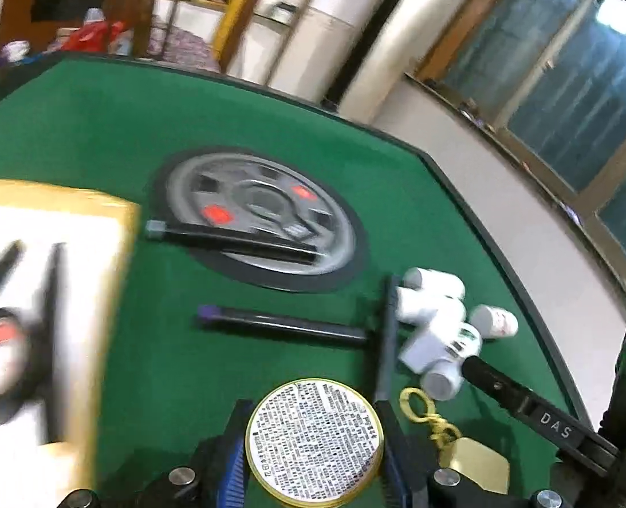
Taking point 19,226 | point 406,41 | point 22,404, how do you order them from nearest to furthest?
1. point 22,404
2. point 19,226
3. point 406,41

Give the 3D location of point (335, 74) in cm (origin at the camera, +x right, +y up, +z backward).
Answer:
(12.8, 106.1, -186.9)

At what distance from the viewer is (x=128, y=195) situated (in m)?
0.28

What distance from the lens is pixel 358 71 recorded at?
178.6cm

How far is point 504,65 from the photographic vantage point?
1561 millimetres

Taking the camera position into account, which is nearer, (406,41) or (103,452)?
(103,452)

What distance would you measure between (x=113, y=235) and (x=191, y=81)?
1.588 ft

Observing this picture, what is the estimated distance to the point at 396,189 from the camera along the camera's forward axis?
1.846 feet

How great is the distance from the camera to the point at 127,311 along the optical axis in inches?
7.96

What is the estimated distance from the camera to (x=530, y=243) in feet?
3.75

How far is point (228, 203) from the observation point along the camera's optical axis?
331mm

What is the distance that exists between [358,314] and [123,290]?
18.9cm

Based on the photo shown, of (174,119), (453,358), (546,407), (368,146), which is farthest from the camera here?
(368,146)

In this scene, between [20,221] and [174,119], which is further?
[174,119]

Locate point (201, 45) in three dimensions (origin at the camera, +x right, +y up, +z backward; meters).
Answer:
(-0.618, 1.233, -1.702)

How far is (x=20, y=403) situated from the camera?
0.12m

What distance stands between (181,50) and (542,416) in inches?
81.12

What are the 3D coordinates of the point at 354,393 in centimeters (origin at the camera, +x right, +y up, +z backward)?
(1.3, -4.2, -10.1)

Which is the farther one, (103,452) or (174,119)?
(174,119)

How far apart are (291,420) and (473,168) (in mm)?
1620

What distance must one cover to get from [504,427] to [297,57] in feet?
7.55

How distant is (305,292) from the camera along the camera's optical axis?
0.29 m

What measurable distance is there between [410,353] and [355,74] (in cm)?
189.8
